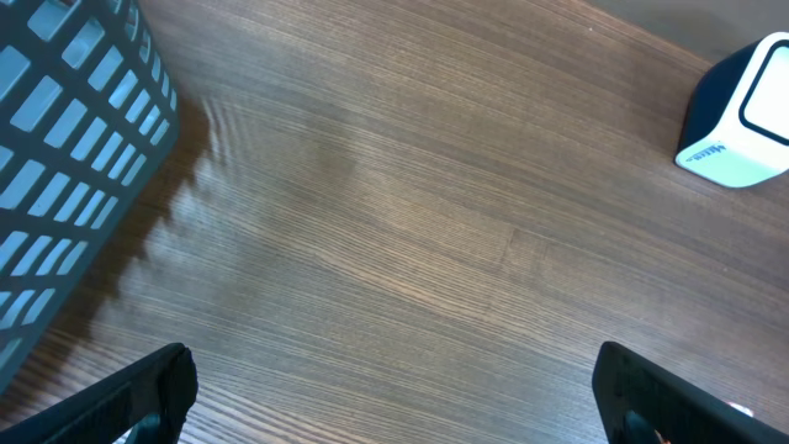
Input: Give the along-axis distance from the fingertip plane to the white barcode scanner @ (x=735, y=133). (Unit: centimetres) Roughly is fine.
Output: 30cm
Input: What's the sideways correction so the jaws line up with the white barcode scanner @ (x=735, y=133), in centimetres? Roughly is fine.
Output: right: 32cm
